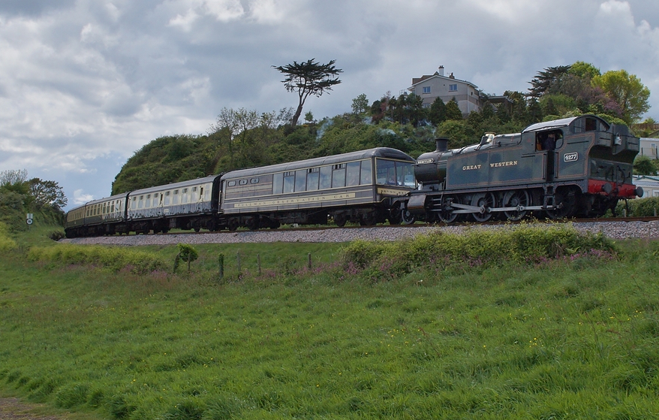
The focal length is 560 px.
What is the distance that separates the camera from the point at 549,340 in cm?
803

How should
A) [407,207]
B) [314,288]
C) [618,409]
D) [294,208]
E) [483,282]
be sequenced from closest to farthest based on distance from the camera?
[618,409] < [483,282] < [314,288] < [407,207] < [294,208]

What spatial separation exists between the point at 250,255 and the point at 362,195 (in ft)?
17.9

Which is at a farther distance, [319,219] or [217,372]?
[319,219]

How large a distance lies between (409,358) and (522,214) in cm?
1217

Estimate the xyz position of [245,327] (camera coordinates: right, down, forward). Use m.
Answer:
(-1.79, 2.47, 11.87)

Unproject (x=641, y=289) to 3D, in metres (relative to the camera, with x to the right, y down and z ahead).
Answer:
(5.15, 1.31, 9.71)

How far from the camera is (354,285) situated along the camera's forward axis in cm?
1485

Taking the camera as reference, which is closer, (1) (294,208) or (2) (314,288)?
(2) (314,288)

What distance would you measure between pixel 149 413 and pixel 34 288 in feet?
62.0

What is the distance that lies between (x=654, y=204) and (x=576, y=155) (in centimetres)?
619

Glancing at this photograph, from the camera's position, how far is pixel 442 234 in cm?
1549

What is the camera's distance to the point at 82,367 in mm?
10477

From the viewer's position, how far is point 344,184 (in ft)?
82.7

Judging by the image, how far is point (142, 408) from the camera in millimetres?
7892

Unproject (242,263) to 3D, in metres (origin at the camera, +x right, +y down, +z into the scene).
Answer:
(-3.40, 2.07, 21.87)

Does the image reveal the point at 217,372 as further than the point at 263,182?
No

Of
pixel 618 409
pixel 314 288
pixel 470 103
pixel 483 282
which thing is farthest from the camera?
pixel 470 103

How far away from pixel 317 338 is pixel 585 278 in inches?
204

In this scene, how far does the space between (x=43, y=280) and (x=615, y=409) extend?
83.3 feet

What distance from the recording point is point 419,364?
8.08m

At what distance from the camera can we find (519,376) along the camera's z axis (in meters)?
7.07

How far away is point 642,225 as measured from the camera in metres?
14.8
